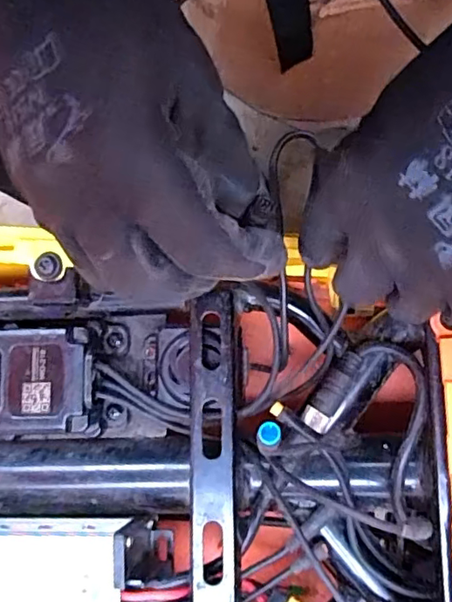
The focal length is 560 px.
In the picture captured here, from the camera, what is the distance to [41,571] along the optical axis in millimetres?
331

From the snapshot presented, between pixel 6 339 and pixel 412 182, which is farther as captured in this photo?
pixel 6 339

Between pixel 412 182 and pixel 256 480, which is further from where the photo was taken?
pixel 256 480

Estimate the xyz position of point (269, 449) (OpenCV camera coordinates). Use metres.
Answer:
(0.023, 0.078, 0.294)

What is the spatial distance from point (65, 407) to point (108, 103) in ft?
0.61

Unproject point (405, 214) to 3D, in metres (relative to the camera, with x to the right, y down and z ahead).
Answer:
(0.056, -0.027, 0.168)

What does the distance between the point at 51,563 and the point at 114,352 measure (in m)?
0.12

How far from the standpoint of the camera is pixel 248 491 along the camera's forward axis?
1.004 ft

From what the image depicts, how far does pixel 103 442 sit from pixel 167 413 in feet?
0.14

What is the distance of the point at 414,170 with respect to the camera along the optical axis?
0.533ft

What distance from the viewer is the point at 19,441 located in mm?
333

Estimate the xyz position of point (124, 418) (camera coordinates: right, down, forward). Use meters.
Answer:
(-0.057, 0.068, 0.331)

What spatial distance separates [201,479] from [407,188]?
0.19m

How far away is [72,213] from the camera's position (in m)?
0.19

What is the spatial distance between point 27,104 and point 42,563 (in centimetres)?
26.1

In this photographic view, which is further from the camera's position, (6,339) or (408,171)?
(6,339)

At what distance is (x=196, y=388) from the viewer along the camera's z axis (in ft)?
0.96

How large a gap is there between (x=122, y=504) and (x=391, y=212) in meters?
0.23

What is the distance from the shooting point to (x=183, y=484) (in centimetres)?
30.9

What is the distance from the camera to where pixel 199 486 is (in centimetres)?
28.7

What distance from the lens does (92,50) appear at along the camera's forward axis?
170 millimetres
